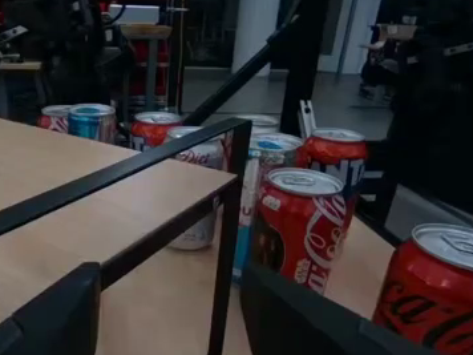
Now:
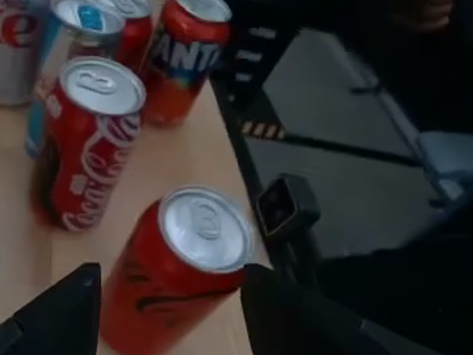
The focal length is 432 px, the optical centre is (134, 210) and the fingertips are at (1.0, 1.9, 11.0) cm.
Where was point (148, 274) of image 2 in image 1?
[428, 298]
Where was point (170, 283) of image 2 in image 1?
[459, 300]
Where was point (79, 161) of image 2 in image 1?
[302, 244]
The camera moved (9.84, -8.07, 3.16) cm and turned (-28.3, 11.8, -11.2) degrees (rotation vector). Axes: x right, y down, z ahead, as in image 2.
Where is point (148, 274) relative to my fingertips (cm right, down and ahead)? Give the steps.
Same point in image 1: (428, 298)
Lens distortion: small
Without the rotation = (428, 298) rotated by (28.3, -11.8, 11.2) degrees = (311, 125)
Parallax in x = 311 − 148 = 163 px
Pixels from centre = 311 − 134 = 177 px
Depth = (focal length × move right − pixels from centre × move ahead) / parallax = (432 × 9.84 − 177 × 3.16) / 163 = (4250.88 − 559.32) / 163 = 3691.56 / 163 = 22.6 cm
Right of the camera = (x − centre x) × depth / focal length = (148 − 134) × 22.6 / 432 = 0.7 cm
Down from the camera = (y − centre y) × depth / focal length = (274 − 210) × 22.6 / 432 = 3.3 cm
Offset = (right, down, depth) − fingertips = (0.7, 3.3, 22.6) − (1.0, 1.9, 11.0) = (-0.3, 1.4, 11.6) cm
Between the fingers? no
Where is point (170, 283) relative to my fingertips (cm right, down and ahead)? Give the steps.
Same point in image 1: (459, 300)
Lens distortion: small
Without the rotation = (459, 300) rotated by (28.3, -11.8, 11.2) degrees = (334, 132)
Parallax in x = 334 − 170 = 164 px
Pixels from centre = 334 − 134 = 200 px
Depth = (focal length × move right − pixels from centre × move ahead) / parallax = (432 × 9.84 − 200 × 3.16) / 164 = (4250.88 − 632) / 164 = 3618.88 / 164 = 22.1 cm
Right of the camera = (x − centre x) × depth / focal length = (170 − 134) × 22.1 / 432 = 1.8 cm
Down from the camera = (y − centre y) × depth / focal length = (283 − 210) × 22.1 / 432 = 3.7 cm
Offset = (right, down, depth) − fingertips = (1.8, 3.7, 22.1) − (1.0, 1.9, 11.0) = (0.8, 1.8, 11.1) cm
Between the fingers? no
